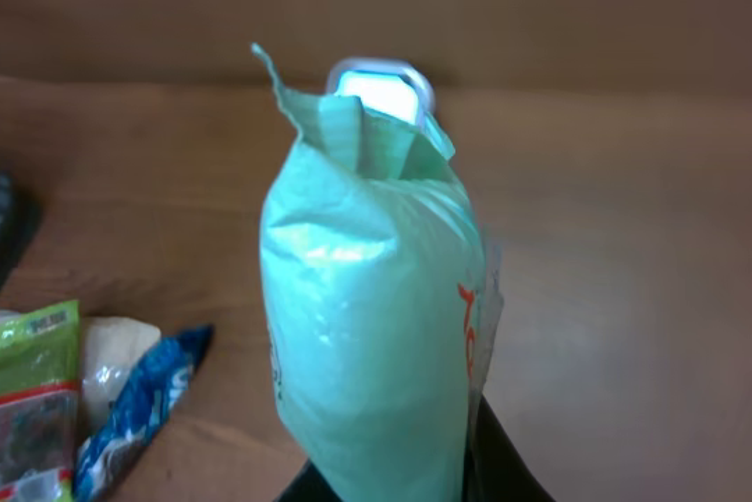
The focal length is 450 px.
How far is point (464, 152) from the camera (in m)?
0.454
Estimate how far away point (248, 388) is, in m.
0.418
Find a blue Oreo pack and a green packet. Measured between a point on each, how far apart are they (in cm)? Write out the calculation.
Blue Oreo pack: at (160, 375), depth: about 40.4 cm
Green packet: at (24, 347), depth: about 41.2 cm
Offset across the image: about 13.4 cm
Depth offset = 41.2 - 40.4 = 0.8 cm
Total distance = sqrt(offset across the image^2 + depth offset^2) = sqrt(13.4^2 + 0.8^2) = 13.4 cm
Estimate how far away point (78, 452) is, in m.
0.390
